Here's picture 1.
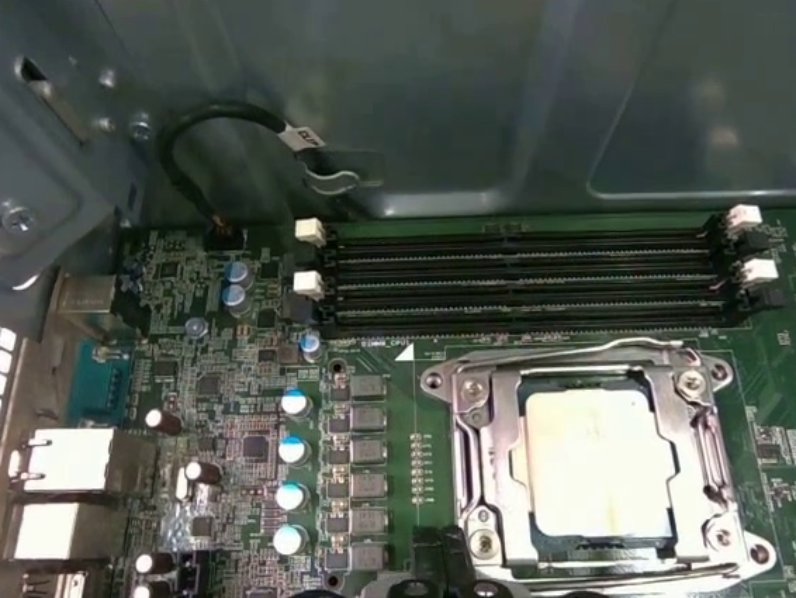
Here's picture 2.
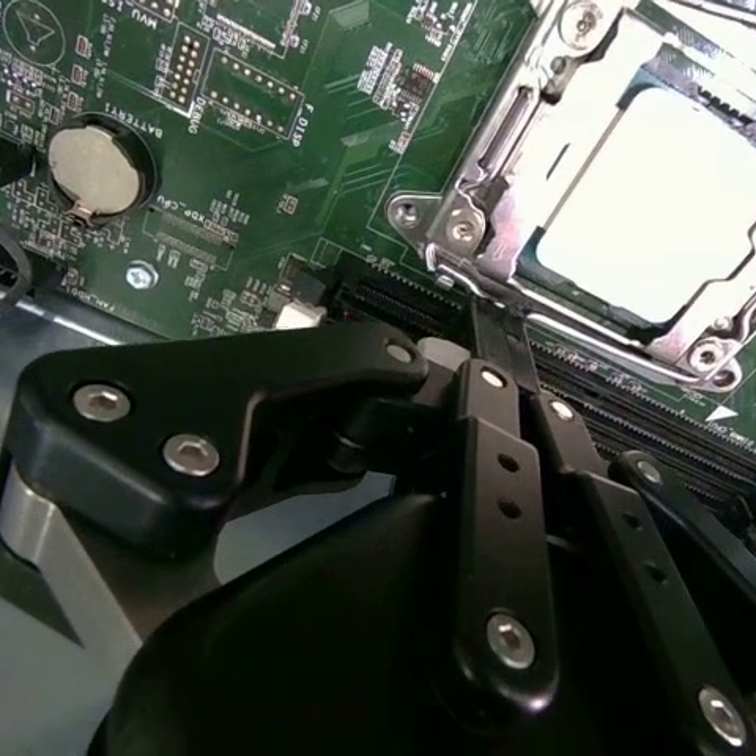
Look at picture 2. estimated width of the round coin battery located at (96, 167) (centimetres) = 2.3
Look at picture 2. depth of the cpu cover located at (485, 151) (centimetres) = 13.1
